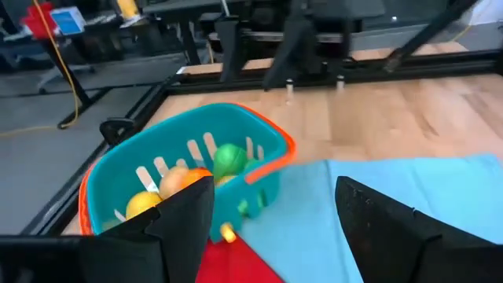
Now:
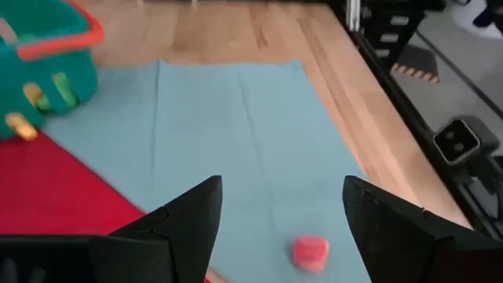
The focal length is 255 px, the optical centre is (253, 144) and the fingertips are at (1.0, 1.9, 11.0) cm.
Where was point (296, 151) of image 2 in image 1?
out of view
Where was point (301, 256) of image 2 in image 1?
out of view
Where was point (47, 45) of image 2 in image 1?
[264, 169]
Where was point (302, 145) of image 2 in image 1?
out of view
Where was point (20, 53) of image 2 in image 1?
[247, 179]
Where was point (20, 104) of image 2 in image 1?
[232, 215]
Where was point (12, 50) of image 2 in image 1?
[243, 178]
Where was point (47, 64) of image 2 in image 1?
[258, 182]
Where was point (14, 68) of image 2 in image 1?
[239, 191]
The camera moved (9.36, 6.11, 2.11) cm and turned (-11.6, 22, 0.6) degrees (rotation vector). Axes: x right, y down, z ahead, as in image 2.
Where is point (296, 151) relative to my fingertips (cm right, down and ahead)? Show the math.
In image 1: out of view, so can't triangulate
Estimated depth ~ 29.4 cm
Right of the camera = (x - centre x) * depth / focal length = (296 - 253) * 29.4 / 255 = 5.0 cm
Down from the camera = (y - centre y) * depth / focal length = (151 - 144) * 29.4 / 255 = 0.8 cm
Offset = (right, down, depth) - fingertips = (5.0, 0.8, 29.4) - (1.0, 1.9, 11.0) = (4.0, -1.1, 18.4) cm
Is that point where the fingertips would close? no
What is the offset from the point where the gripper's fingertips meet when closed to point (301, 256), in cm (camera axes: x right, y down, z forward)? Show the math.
In image 1: out of view, so can't triangulate
Estimated depth ~ 20.7 cm
Right of the camera = (x - centre x) * depth / focal length = (301 - 253) * 20.7 / 255 = 3.9 cm
Down from the camera = (y - centre y) * depth / focal length = (256 - 144) * 20.7 / 255 = 9.1 cm
Offset = (right, down, depth) - fingertips = (3.9, 9.1, 20.7) - (1.0, 1.9, 11.0) = (2.9, 7.2, 9.7) cm
Is that point where the fingertips would close? no
